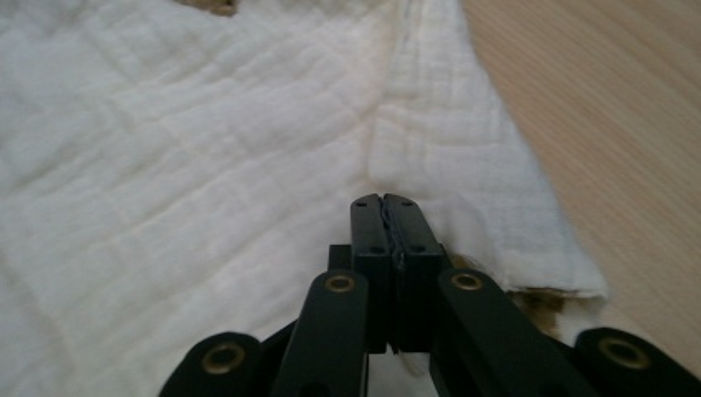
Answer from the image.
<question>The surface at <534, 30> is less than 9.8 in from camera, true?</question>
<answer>Yes</answer>
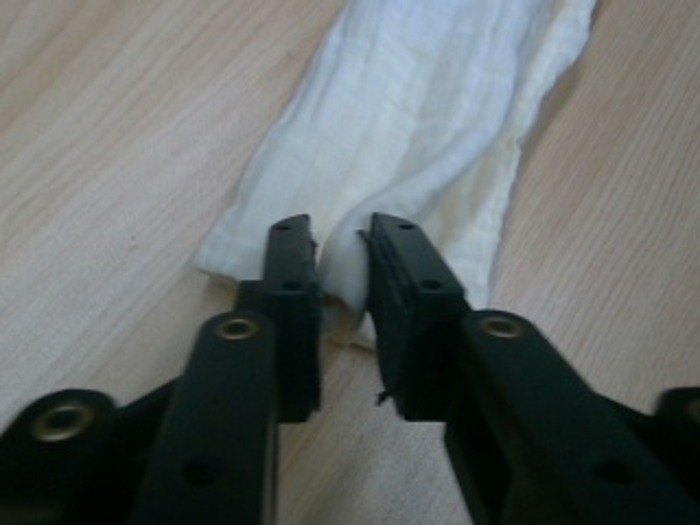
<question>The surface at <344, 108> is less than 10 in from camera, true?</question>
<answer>Yes</answer>
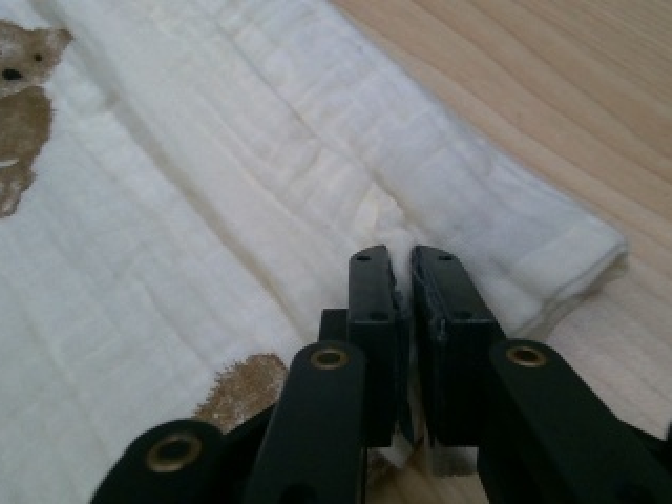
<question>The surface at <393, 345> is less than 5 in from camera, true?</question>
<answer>Yes</answer>
